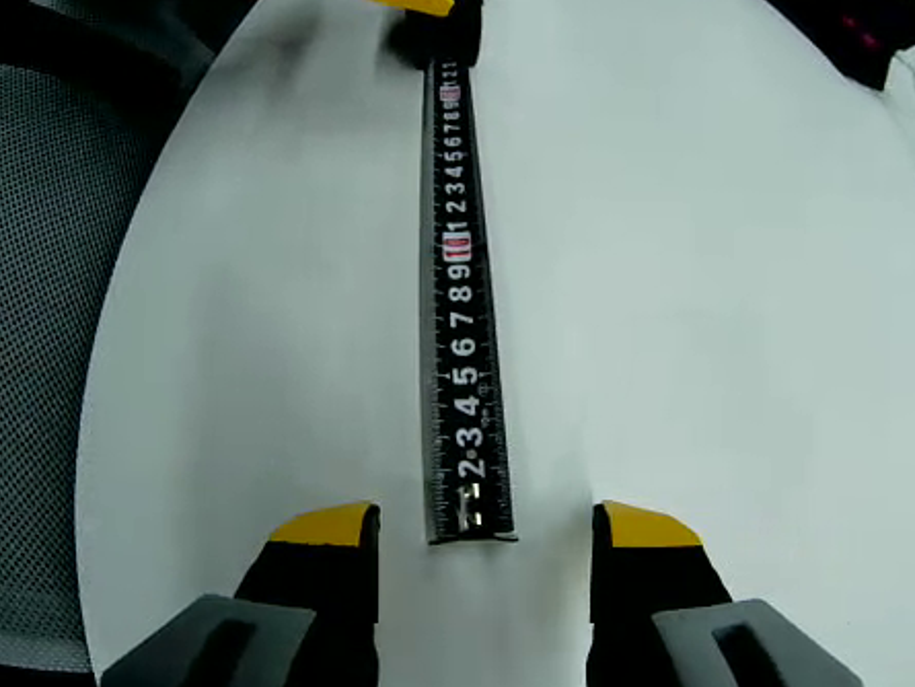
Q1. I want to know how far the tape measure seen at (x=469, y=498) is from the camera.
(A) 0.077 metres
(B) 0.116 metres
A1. (B) 0.116 metres

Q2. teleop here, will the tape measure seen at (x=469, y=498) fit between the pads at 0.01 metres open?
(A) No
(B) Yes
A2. (A) No

